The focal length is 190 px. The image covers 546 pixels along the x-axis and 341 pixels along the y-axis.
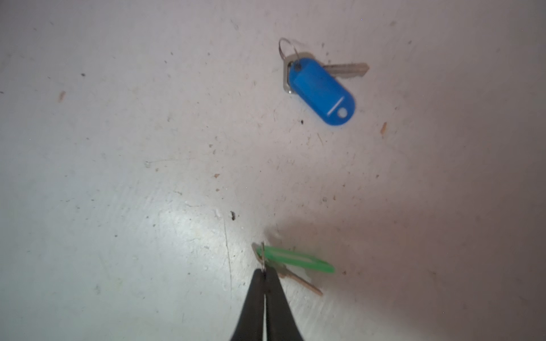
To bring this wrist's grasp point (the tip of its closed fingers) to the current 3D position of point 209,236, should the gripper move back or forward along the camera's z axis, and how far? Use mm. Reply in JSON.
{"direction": "forward", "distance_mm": 42}

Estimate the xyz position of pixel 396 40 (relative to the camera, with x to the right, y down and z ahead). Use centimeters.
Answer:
(8.4, -7.6, 11.9)

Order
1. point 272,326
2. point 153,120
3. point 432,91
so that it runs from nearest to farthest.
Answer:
point 272,326
point 432,91
point 153,120

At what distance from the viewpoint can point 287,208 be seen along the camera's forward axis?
128 millimetres

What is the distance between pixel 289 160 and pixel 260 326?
0.09 m

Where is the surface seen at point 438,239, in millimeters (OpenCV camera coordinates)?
(106, 39, 114)

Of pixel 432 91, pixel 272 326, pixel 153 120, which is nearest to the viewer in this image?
pixel 272 326

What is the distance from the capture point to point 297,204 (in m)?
0.13

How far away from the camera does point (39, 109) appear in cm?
16.1

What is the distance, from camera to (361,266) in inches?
4.75

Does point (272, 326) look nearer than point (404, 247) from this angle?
Yes

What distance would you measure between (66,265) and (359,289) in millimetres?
223

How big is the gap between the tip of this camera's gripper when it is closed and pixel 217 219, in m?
0.05

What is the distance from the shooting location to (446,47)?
115 mm

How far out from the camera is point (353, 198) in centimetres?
12.2

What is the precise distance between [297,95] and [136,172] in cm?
13.0

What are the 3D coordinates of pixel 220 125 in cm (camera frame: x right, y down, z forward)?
(-3.0, -3.0, 13.6)

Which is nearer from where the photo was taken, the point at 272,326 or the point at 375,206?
the point at 272,326

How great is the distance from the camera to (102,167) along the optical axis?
0.15 meters

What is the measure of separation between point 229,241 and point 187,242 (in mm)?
32

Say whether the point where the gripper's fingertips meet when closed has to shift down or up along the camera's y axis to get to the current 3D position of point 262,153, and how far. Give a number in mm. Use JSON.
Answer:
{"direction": "up", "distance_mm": 61}

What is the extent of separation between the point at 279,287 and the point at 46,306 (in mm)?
211

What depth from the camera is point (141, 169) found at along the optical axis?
14.5 cm

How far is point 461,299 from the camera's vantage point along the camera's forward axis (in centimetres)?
11.2

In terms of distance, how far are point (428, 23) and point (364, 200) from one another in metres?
0.11

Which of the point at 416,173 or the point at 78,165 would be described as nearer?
the point at 416,173

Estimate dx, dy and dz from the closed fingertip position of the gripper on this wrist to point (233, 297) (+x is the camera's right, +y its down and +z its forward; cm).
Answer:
(-1.9, 3.3, 3.9)
